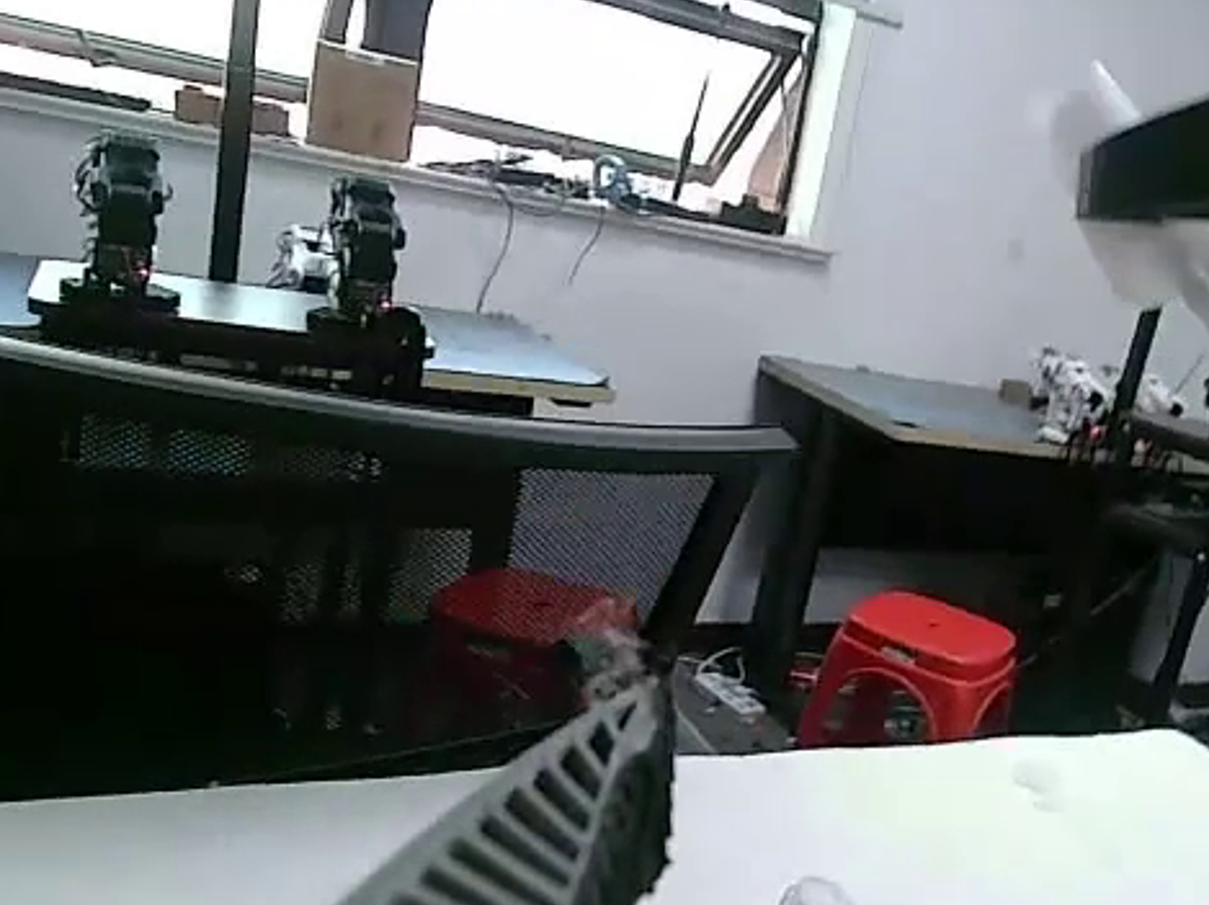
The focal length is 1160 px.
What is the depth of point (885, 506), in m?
2.35
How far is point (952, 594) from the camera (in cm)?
251.2
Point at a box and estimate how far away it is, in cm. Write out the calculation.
Position in the image: (362, 94)
Edge pixels: (352, 153), (372, 52)
Size in pixels = √((372 − 352)² + (153 − 52)²) = 103 px
Real size ≈ 16.1 cm
Depth = focal length × real size / size in pixels = 1160 × 16.1 / 103 = 181.3 cm
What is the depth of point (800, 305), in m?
2.36
